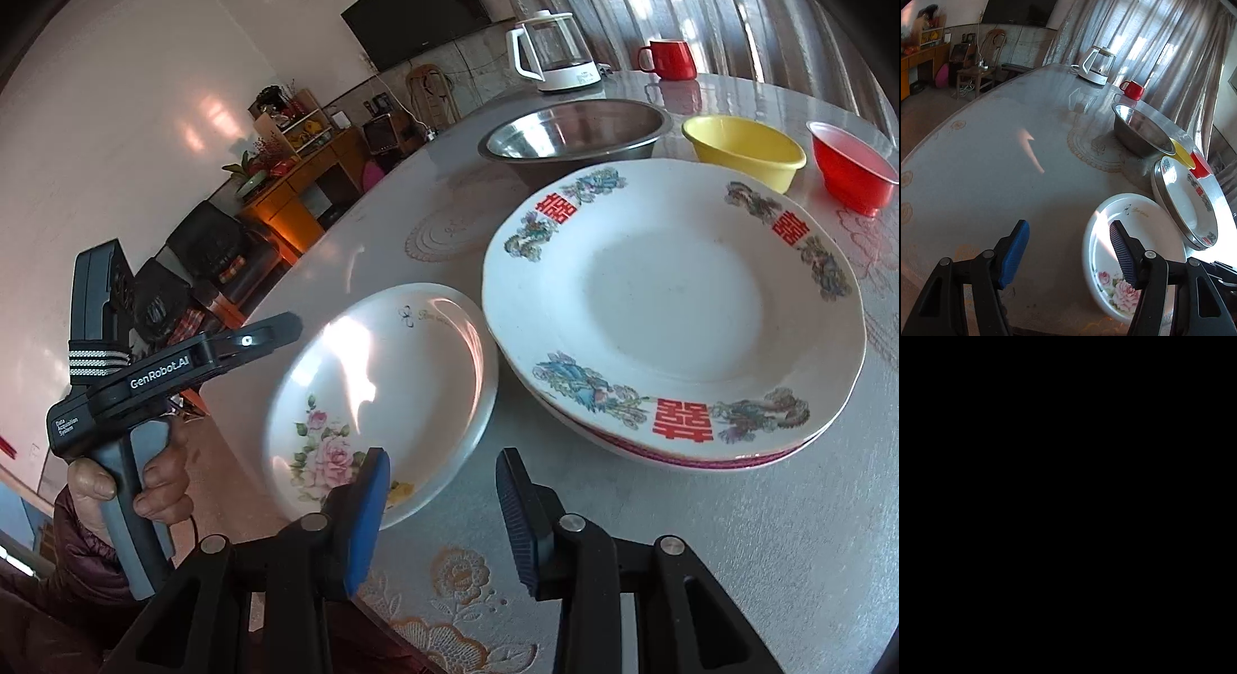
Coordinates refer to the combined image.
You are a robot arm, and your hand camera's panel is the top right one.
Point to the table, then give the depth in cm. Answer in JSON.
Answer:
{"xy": [980, 160], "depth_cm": 17.1}

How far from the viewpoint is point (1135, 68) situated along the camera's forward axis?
1.465 m

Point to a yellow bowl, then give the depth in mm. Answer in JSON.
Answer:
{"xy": [1184, 154], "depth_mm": 385}

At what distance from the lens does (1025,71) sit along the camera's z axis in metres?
1.536

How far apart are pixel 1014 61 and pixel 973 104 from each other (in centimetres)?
200.9

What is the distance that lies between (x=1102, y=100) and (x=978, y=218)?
0.481m

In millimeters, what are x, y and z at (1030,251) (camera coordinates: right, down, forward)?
(-35, 75, 125)

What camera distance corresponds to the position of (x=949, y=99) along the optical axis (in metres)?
1.491

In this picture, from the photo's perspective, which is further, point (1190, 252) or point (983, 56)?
point (983, 56)

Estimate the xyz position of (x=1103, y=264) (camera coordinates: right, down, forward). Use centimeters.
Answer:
(3.4, 9.2, 13.0)

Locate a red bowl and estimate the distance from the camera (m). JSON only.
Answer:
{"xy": [1199, 165], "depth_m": 0.364}

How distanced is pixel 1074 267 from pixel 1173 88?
2026 millimetres

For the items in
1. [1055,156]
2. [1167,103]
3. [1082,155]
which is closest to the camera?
[1055,156]

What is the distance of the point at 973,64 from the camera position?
1550 mm

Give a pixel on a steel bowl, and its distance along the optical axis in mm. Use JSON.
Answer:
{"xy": [1143, 129], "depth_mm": 360}

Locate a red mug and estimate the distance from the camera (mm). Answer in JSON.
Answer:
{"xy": [1132, 89], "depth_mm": 665}

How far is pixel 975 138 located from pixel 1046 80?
0.349 meters

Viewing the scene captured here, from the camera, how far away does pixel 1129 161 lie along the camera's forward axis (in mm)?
281

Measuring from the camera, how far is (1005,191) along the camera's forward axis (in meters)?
0.157

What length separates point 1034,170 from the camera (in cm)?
18.9

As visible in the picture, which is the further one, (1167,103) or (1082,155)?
(1167,103)

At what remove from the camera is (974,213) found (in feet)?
0.422
